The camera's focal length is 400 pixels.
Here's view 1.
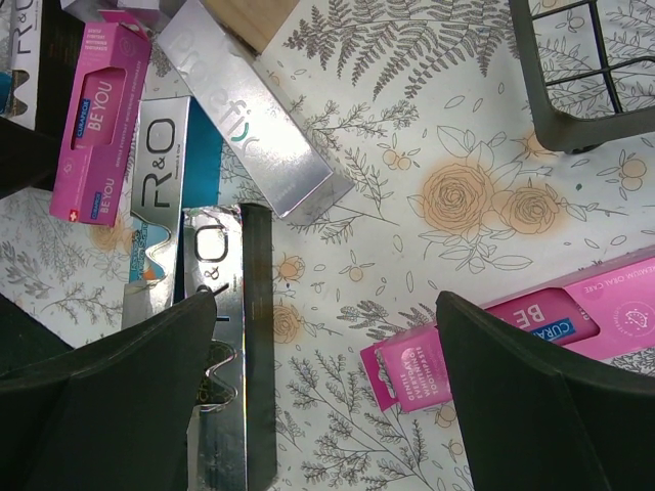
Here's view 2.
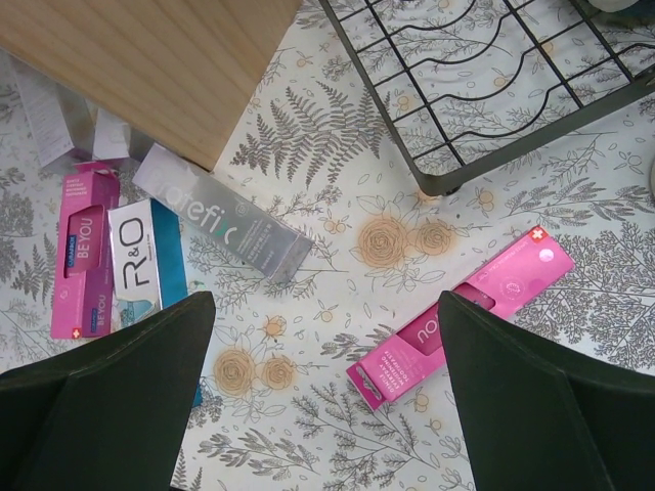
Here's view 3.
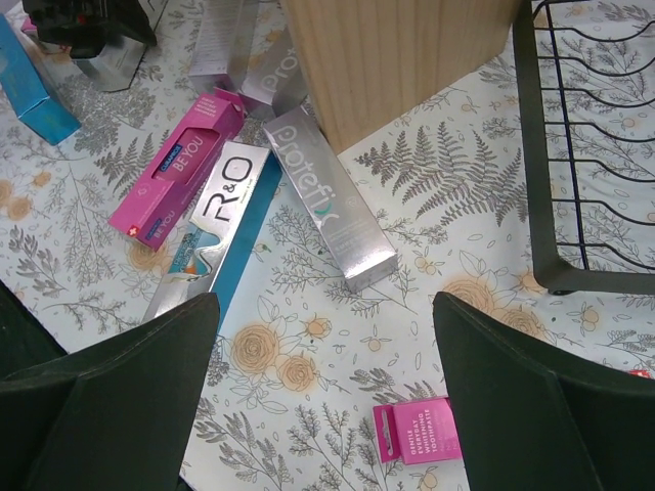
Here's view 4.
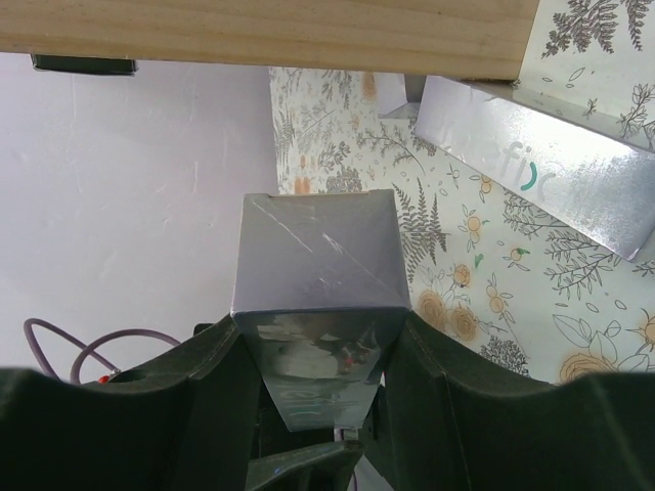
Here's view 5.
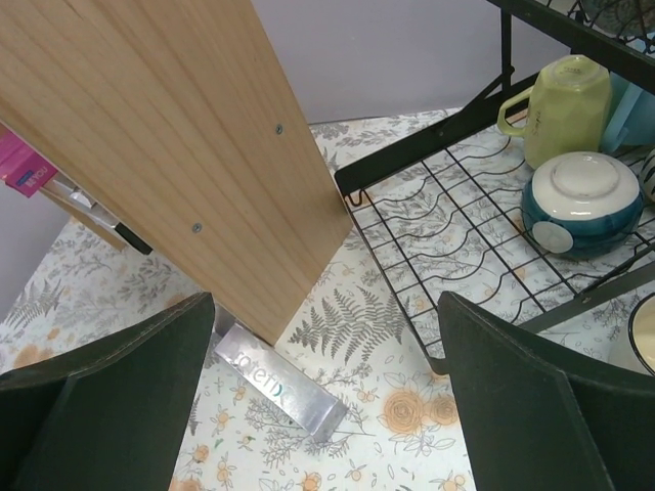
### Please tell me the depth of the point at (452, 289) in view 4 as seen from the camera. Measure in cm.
32.9

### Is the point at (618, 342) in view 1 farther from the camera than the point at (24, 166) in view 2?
no

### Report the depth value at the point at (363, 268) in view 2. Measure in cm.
33.4

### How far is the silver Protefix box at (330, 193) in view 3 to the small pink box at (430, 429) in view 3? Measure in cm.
18.5

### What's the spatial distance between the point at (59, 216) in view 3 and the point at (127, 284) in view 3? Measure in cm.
12.4

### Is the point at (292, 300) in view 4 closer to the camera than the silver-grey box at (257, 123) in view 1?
yes

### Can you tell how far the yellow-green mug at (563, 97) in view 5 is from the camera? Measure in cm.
40.6

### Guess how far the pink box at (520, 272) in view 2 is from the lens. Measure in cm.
27.2

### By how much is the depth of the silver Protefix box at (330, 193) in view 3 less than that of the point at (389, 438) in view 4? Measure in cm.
14.6

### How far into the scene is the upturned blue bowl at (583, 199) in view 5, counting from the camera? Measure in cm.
38.2

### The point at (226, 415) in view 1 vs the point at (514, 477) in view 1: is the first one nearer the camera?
no

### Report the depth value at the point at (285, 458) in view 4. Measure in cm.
21.3

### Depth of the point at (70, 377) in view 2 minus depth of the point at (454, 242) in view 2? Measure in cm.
-24.7

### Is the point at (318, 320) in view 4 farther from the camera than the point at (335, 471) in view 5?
no

